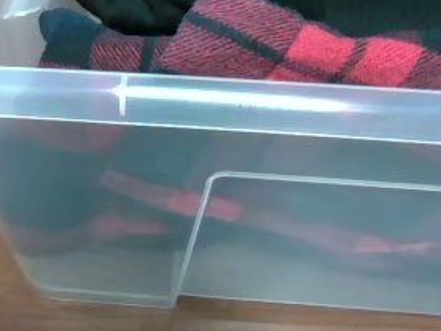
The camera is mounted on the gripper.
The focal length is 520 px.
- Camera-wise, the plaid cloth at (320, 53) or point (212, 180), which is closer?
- The plaid cloth at (320, 53)
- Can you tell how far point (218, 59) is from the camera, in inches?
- Around 5.2 inches
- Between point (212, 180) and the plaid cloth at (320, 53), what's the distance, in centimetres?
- Around 5.0 centimetres
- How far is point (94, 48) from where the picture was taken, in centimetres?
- Around 14.1 centimetres
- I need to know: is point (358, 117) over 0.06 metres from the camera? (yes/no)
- Yes
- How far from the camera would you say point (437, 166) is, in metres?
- Around 0.154 metres
